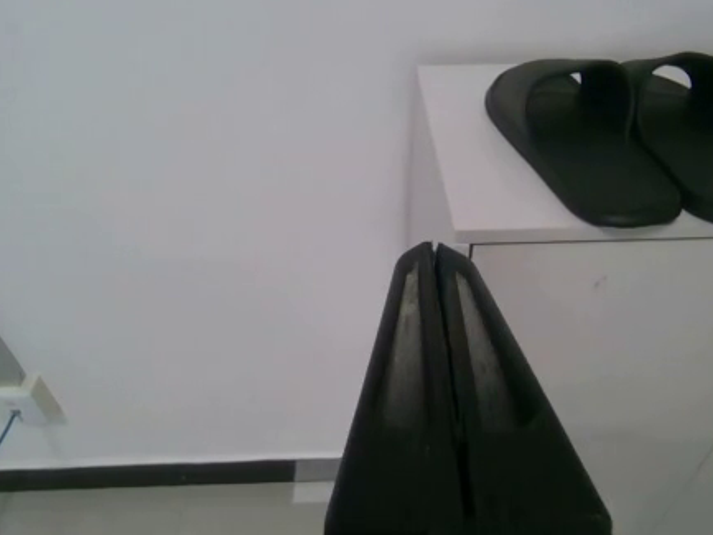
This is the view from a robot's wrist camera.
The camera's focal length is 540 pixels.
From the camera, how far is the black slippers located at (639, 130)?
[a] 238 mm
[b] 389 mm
b
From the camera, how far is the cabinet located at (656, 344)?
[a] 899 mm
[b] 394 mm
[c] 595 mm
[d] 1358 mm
b
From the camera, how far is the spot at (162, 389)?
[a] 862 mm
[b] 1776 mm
a
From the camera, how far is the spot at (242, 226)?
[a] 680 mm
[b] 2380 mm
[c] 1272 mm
a
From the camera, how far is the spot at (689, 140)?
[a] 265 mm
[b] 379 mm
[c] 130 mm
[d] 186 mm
b
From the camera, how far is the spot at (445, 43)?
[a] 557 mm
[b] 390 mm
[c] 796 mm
a
